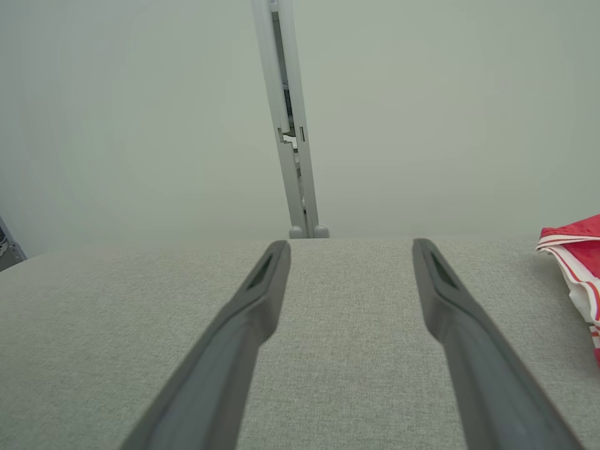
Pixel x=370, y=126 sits 70.4cm from the camera.
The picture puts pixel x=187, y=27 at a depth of 71.2cm.
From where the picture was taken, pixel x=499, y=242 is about 40.3cm away.
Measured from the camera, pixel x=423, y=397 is 21.7cm away.
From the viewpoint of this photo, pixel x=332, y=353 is 26.7cm away.
